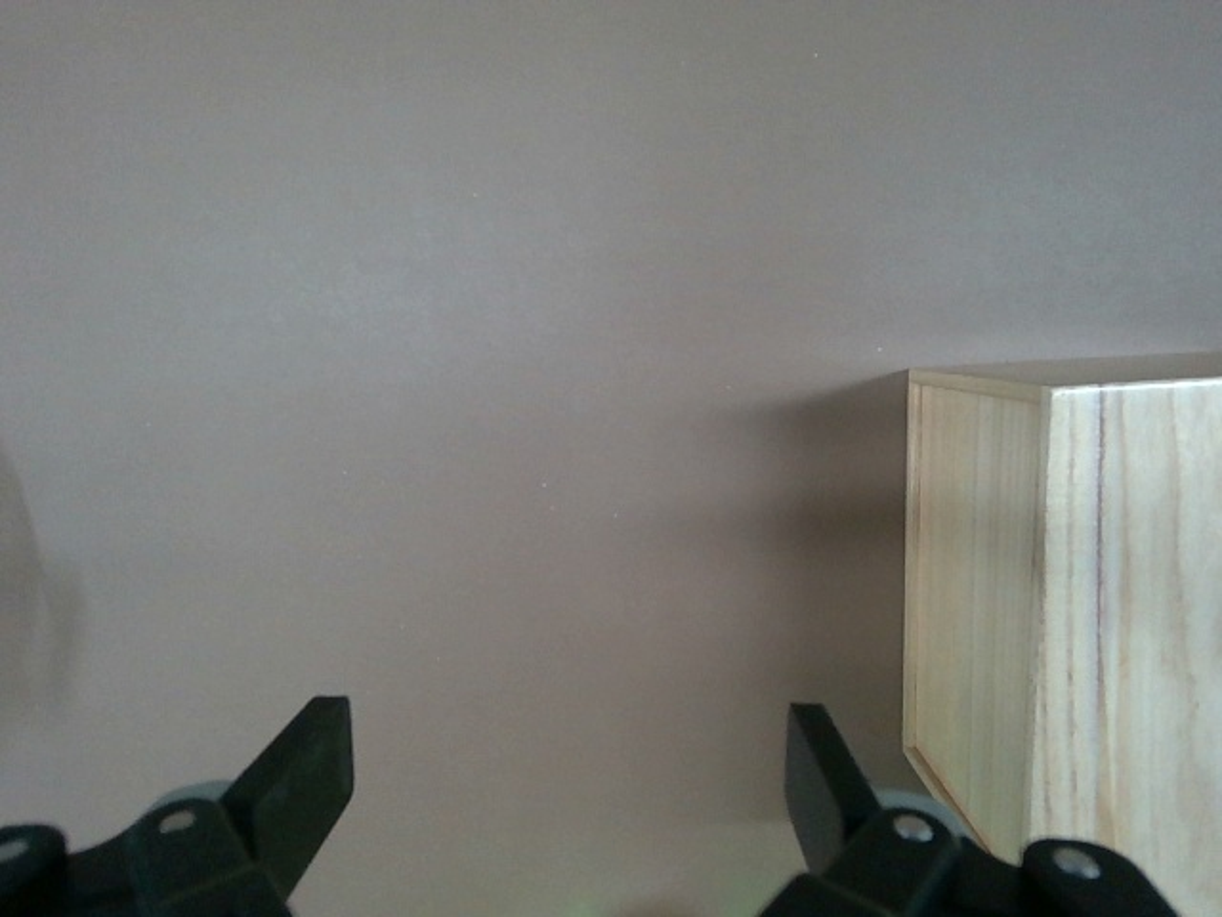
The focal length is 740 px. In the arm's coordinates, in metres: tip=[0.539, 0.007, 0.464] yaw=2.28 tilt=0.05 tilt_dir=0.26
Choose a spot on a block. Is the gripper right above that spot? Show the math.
Block: pixel (1062, 574)
Spot straight below the gripper: (616, 467)
Error right in the image ~ 0.260 m
Error up in the image ~ -0.040 m
Image right, in the arm's axes = (cos(yaw), sin(yaw)) = (cos(2.28), sin(2.28)) = (-0.651, 0.759)
Image up, in the arm's axes = (-sin(yaw), cos(yaw)) = (-0.759, -0.651)
Move = error right * image right + error up * image up = 0.260 * (-0.651, 0.759) + (-0.040) * (-0.759, -0.651) = (-0.139, 0.223) m
New position = tip + move = (0.539, 0.007) + (-0.139, 0.223) = (0.400, 0.230) m
Distance to move = sqrt((-0.139)**2 + 0.223**2) = 0.263 m
Lined up (within 0.02 m)? 0.263 >= 0.02, so no
